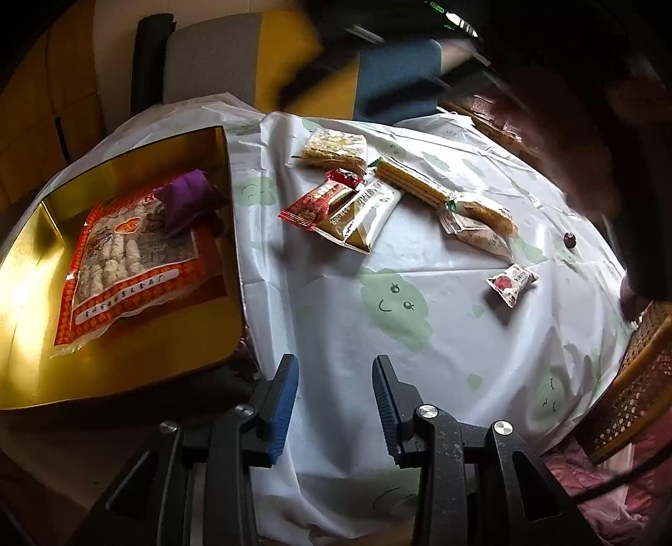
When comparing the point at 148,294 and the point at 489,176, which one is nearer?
the point at 148,294

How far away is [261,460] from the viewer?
0.063 m

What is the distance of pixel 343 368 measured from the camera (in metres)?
0.137

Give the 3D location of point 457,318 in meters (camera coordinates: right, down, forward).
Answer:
(0.087, 0.017, 0.166)

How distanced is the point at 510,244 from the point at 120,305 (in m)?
0.370

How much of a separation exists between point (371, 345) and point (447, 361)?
50 millimetres

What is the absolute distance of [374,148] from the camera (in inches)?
13.28

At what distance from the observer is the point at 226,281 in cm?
15.8

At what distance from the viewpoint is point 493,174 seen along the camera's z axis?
39.7cm

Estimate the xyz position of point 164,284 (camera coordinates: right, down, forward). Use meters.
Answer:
(-0.101, -0.005, 0.131)

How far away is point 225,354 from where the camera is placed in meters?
0.132

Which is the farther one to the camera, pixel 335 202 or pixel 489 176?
pixel 489 176

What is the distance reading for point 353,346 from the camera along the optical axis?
0.145m

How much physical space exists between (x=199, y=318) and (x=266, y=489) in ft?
0.344

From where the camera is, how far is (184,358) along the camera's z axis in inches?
4.99

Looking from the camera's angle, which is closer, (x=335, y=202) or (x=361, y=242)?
(x=361, y=242)

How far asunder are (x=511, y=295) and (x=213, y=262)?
223mm

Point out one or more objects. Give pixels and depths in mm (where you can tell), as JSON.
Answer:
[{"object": "wicker chair", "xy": [642, 378]}, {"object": "small dark fruit", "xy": [570, 240]}, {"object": "long wafer pack", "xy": [411, 182], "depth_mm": 250}, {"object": "beige pack", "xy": [479, 227], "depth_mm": 228}, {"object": "purple packet", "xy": [187, 201], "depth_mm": 160}, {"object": "orange rice-cracker bag", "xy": [126, 260], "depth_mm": 137}]
